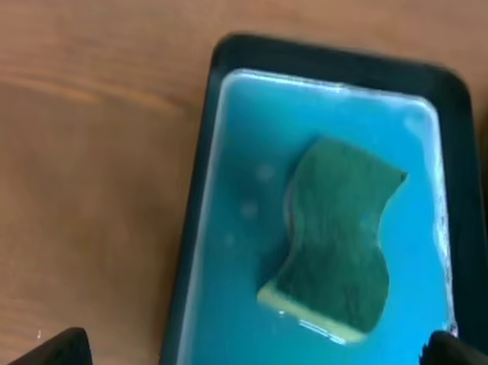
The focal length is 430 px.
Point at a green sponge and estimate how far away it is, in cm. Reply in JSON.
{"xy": [329, 286], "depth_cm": 25.3}
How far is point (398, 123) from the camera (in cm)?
33.4
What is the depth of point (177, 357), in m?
0.252
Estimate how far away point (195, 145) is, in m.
0.312
